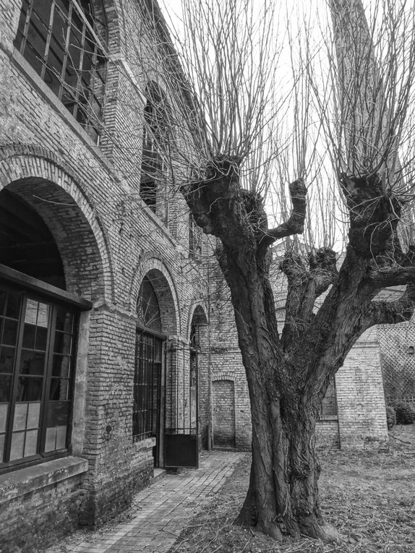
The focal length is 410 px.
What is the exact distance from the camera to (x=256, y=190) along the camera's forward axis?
545 centimetres

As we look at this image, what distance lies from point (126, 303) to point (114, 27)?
5.06m

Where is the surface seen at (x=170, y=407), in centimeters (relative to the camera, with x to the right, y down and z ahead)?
(-85, 297, 938)

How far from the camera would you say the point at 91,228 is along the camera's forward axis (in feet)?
19.4

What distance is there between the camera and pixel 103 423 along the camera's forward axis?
5852mm

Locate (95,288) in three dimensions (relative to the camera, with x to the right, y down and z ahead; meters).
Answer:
(-1.69, 0.18, 6.21)

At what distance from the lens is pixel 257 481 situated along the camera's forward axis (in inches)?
187

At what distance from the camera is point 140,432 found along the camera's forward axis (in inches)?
310

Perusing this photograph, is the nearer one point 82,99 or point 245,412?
point 82,99

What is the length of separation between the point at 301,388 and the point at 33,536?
11.2 feet

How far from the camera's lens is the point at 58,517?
16.4ft

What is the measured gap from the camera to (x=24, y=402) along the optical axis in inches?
197

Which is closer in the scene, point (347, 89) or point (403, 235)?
point (347, 89)

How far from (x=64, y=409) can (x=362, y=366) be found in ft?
29.3

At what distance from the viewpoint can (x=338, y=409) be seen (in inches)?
461

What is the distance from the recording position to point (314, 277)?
620 centimetres

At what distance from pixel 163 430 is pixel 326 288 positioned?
4934 millimetres

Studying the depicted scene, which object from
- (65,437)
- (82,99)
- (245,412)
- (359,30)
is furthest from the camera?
(245,412)

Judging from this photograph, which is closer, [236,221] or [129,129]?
[236,221]

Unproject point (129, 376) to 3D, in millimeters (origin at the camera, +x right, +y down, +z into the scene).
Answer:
(-1282, 1645, 6809)

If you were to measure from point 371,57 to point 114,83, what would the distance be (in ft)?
15.0

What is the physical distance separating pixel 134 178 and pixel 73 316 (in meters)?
2.88

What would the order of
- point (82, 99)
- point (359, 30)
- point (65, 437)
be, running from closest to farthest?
point (359, 30) < point (65, 437) < point (82, 99)
